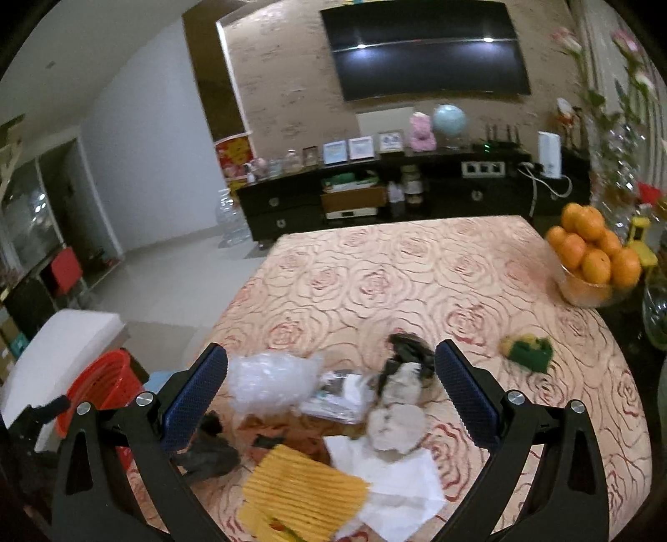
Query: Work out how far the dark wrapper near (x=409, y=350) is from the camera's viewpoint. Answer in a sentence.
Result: In this image, the depth of the dark wrapper near (x=409, y=350) is roughly 252 mm.
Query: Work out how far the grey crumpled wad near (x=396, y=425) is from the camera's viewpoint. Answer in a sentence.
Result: In this image, the depth of the grey crumpled wad near (x=396, y=425) is roughly 184 mm.
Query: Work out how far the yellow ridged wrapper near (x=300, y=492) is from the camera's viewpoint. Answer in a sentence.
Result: In this image, the depth of the yellow ridged wrapper near (x=300, y=492) is roughly 133 mm.
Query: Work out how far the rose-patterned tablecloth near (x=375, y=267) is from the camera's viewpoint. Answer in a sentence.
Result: In this image, the depth of the rose-patterned tablecloth near (x=375, y=267) is roughly 472 mm.
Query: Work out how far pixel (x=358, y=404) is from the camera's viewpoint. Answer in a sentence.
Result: In this image, the depth of pixel (x=358, y=404) is roughly 223 mm.
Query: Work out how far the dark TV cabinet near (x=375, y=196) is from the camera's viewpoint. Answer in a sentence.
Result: In this image, the depth of the dark TV cabinet near (x=375, y=196) is roughly 1356 mm.
